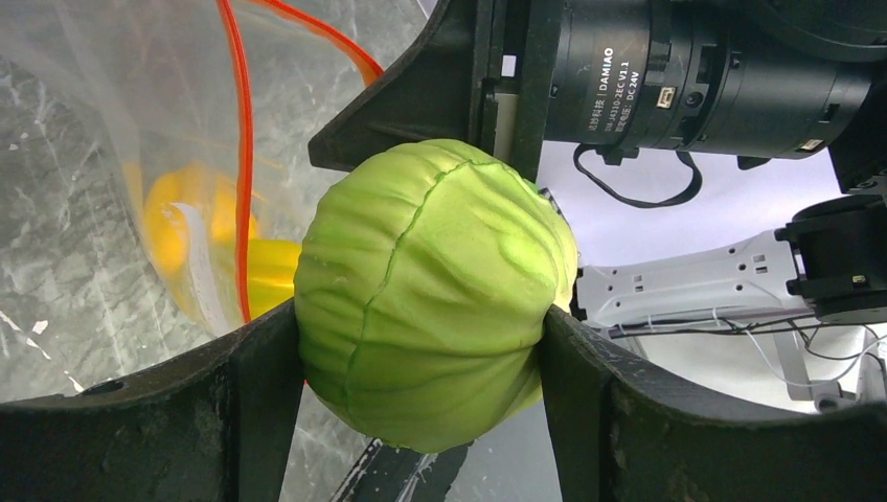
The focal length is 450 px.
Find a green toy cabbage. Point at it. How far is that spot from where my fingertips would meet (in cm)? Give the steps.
Where the fingertips would meet: at (423, 307), depth ≈ 14.9 cm
Green toy cabbage: at (435, 274), depth ≈ 11.2 cm
Forward = object depth - fingertip depth = 11.2 - 14.9 = -3.7 cm
Right of the fingertips ≈ 0.4 cm
Down from the fingertips ≈ -1.2 cm
Straight-line distance = √(forward² + right² + down²) = √((-3.7)² + 0.4² + (-1.2)²) = 3.9 cm
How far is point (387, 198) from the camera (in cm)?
11.7
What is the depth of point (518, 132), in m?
0.16
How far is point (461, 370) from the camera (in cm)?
11.5
